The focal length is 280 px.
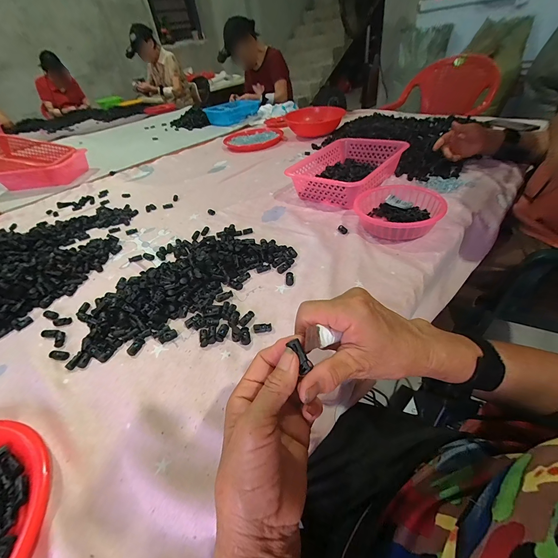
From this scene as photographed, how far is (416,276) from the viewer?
1.486 ft

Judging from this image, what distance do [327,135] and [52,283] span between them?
975 mm

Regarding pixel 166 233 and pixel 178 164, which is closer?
pixel 166 233

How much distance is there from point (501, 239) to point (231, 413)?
2.094 feet

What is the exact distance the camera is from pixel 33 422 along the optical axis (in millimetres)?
339

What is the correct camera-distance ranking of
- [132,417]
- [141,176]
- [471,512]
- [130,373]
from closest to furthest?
[471,512] < [132,417] < [130,373] < [141,176]

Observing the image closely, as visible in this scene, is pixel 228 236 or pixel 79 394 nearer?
pixel 79 394

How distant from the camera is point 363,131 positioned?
2.924 feet

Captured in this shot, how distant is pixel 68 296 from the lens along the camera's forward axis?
0.530m

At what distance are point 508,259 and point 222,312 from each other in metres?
0.565

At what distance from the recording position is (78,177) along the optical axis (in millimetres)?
1087

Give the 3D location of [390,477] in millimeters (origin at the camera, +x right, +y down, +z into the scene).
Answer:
(120, 214, 301)

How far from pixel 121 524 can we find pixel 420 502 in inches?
10.70

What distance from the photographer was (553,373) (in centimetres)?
27.3

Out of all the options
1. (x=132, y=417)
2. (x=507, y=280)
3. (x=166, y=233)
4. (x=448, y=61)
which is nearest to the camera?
(x=132, y=417)

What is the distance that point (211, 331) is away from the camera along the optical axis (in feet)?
1.377

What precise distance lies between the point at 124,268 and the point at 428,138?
921 mm

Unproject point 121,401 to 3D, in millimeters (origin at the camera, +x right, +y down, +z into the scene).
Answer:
(-200, 157, 356)

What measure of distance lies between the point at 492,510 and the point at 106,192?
108.4cm

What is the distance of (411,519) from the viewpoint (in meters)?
0.229

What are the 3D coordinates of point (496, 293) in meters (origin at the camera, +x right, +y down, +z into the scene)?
(0.436, 0.029, 0.559)

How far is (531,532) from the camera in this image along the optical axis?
163 mm

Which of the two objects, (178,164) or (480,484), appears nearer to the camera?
(480,484)
